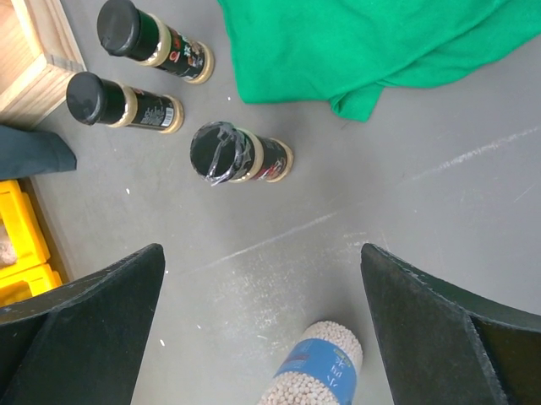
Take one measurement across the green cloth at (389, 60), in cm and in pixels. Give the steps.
Actual size ≈ 21.3 cm
Edge pixels: (232, 60), (496, 60)
Size in pixels = 496 - 232 = 264 px
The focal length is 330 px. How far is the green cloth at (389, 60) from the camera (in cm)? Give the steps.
Distance from the camera = focal length * actual size / size in pixels = 330 * 21.3 / 264 = 26.6 cm
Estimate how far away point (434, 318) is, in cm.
8.1
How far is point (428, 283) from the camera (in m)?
0.094
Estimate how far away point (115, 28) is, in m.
0.241
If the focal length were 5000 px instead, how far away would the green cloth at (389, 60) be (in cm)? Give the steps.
Distance from the camera = focal length * actual size / size in pixels = 5000 * 21.3 / 264 = 403.4 cm
